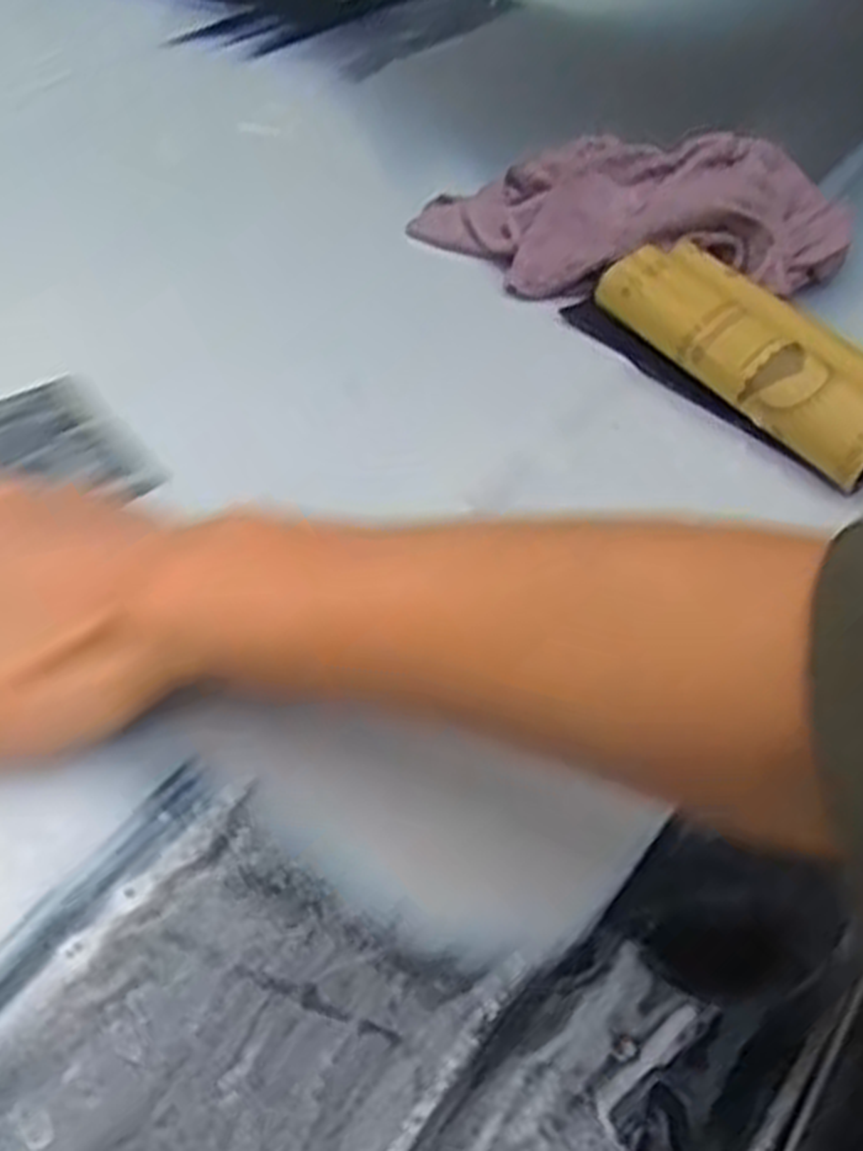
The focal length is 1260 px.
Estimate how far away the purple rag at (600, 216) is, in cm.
59.2
